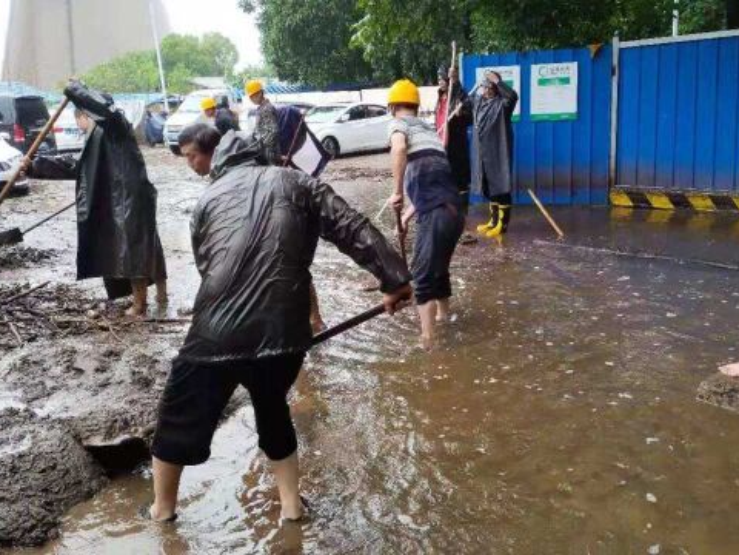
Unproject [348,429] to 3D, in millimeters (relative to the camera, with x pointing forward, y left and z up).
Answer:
(4210, 110, -815)

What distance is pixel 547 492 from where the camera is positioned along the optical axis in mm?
3393

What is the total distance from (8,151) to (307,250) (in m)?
12.4

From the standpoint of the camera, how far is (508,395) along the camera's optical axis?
4.48 m

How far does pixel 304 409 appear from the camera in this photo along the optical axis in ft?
14.8

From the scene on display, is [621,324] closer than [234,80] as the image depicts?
Yes

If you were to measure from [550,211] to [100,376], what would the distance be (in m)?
6.94

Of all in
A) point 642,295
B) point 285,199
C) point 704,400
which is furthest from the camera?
point 642,295

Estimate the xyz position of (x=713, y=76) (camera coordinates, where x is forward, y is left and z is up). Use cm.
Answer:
(915, -411, 240)

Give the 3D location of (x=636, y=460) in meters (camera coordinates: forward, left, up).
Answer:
(3.60, -1.25, -0.86)

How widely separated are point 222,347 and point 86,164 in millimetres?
4033

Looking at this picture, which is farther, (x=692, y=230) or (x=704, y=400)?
(x=692, y=230)

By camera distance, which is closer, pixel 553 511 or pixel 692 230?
pixel 553 511

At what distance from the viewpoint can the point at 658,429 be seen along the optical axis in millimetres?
3888

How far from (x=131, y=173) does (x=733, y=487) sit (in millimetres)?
4926

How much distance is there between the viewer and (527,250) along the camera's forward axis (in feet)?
27.2

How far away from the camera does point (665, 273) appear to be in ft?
22.8

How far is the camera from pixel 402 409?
173 inches

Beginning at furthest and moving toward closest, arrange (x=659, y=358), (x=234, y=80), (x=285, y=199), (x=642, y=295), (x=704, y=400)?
(x=234, y=80)
(x=642, y=295)
(x=659, y=358)
(x=704, y=400)
(x=285, y=199)

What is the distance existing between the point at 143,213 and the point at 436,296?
256 centimetres

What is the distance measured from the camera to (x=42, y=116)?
19.0 m

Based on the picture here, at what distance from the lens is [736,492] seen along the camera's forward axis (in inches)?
128

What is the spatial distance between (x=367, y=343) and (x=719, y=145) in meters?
5.96
